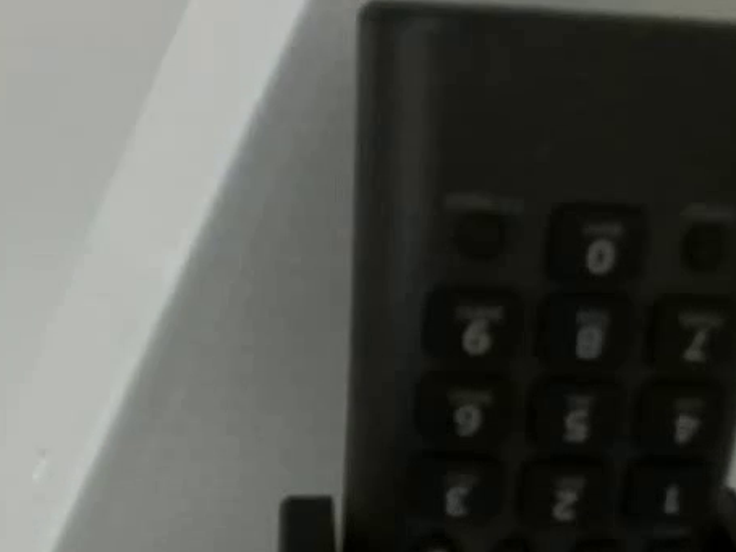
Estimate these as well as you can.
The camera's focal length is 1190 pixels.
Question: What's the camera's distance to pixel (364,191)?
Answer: 0.130 m

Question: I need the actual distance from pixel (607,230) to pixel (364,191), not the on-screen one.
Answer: 0.026 m

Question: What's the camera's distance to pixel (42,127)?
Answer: 0.437 m

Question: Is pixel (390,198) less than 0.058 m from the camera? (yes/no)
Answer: no

